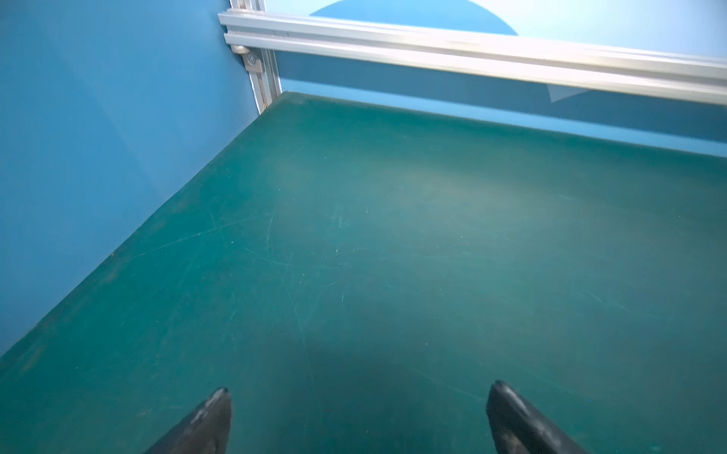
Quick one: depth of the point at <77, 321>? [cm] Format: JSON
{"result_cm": 17.0}
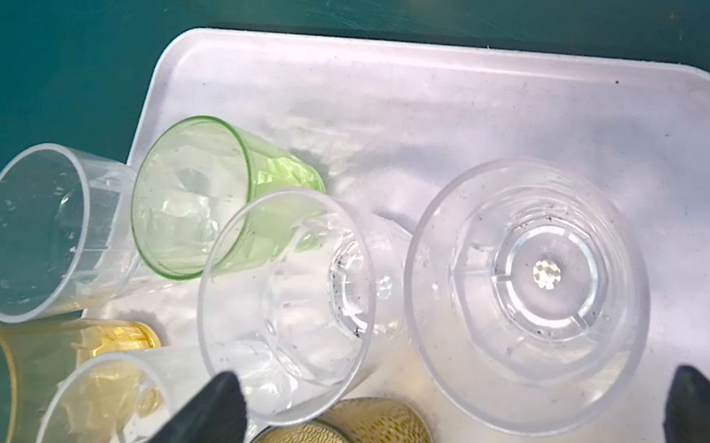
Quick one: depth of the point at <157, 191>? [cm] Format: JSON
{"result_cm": 27.6}
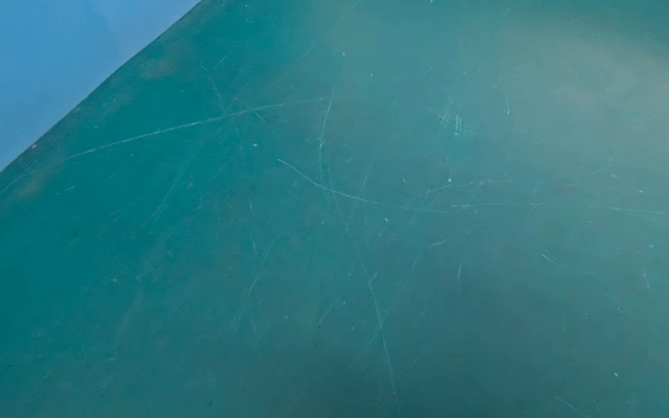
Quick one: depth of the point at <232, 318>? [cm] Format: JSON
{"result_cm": 18.2}
